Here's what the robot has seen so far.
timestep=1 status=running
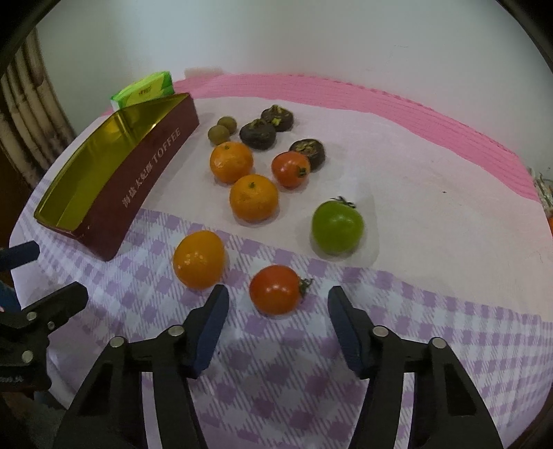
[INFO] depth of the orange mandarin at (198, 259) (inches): 5
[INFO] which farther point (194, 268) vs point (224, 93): point (224, 93)
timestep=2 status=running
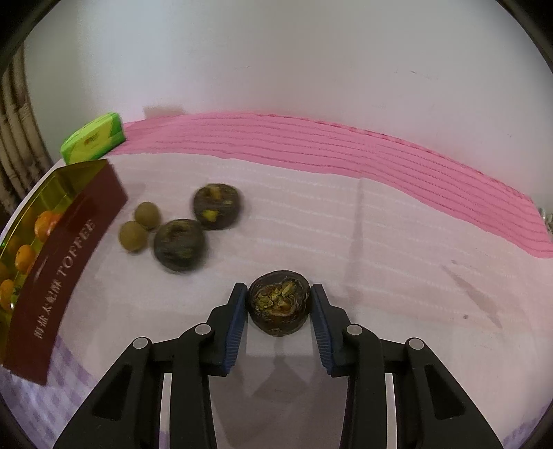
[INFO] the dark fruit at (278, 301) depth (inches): 4
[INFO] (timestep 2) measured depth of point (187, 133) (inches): 11
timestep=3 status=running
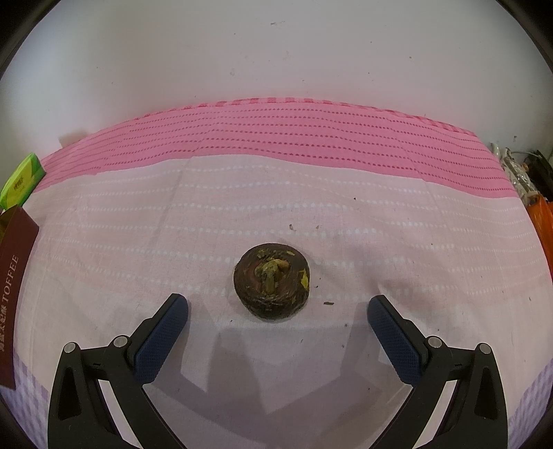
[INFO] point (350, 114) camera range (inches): 9
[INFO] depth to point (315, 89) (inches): 10
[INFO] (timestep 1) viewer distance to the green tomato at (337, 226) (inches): 5
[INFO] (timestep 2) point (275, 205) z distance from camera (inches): 7
